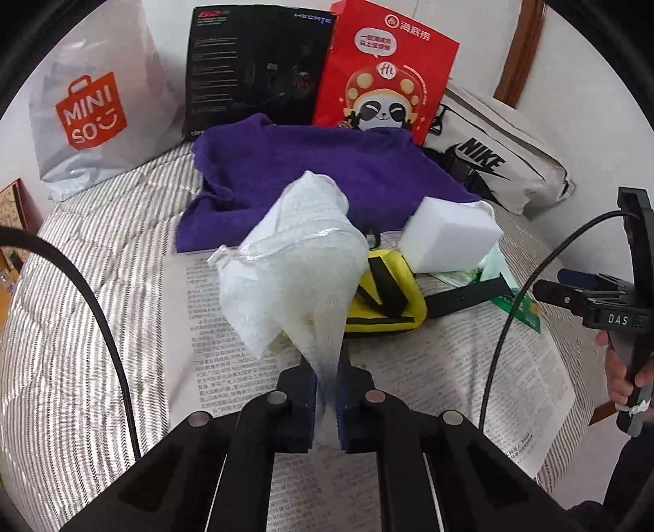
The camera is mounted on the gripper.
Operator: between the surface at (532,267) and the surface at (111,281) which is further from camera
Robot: The surface at (532,267).
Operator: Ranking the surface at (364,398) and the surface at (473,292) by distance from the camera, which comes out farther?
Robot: The surface at (473,292).
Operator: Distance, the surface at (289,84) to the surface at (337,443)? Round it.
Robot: ~17 inches.
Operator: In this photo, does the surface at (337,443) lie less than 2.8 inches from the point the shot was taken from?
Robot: No.
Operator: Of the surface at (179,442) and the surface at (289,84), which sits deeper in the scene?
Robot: The surface at (289,84).
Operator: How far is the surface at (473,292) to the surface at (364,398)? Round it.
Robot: ~7 inches.
